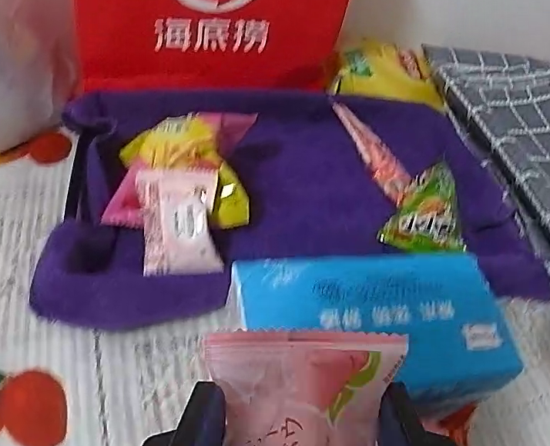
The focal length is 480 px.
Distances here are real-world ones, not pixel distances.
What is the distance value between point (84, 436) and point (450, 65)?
491 millimetres

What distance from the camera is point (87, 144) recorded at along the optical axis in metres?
0.338

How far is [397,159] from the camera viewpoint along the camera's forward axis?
0.396m

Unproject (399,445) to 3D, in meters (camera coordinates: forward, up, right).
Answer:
(0.084, -0.044, 0.024)

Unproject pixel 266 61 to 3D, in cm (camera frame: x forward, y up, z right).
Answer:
(40.2, 14.3, -0.8)

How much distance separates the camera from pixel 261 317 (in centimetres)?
22.9

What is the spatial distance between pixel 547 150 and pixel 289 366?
47.4 cm

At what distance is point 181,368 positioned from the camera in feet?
0.868

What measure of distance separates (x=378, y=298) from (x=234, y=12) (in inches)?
10.26

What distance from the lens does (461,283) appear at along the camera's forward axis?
0.863 feet

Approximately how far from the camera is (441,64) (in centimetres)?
47.0

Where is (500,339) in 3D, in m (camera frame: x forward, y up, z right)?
(0.241, -0.064, 0.128)

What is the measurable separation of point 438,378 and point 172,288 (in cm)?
15.4

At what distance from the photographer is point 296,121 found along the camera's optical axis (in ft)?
1.422

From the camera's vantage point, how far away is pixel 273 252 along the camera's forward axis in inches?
13.05

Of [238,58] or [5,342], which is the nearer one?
[5,342]

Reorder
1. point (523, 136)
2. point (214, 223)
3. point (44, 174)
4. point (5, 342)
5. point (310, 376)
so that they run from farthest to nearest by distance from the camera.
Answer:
point (523, 136) → point (44, 174) → point (214, 223) → point (5, 342) → point (310, 376)

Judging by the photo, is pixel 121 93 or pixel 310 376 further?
pixel 121 93

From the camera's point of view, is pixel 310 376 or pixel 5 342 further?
pixel 5 342

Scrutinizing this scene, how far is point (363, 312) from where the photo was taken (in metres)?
0.237

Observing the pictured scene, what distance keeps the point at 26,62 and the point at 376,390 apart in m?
0.373

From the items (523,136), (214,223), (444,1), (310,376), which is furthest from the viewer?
(444,1)

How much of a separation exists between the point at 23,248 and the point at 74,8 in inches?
7.55
